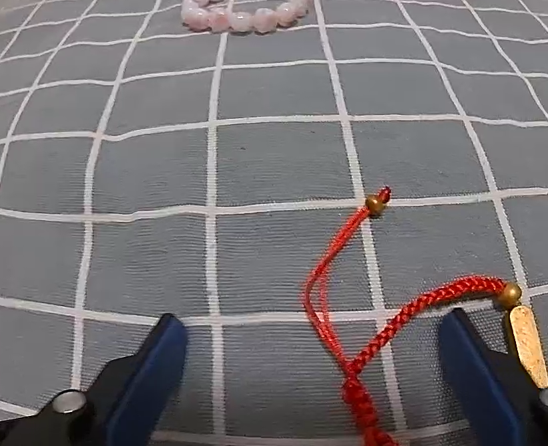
What's the range from the camera to the spot at (493, 22)?
0.200m
Please tell me whether the spot at (371, 303) or the spot at (374, 27) is farther from the camera.
the spot at (374, 27)
does the spot at (57, 313) sit closer to the lens than the spot at (366, 423) does
(yes/no)
no
Depth of the spot at (188, 317) from the viewer?
0.119m
Depth to the spot at (311, 1), please.
0.207m
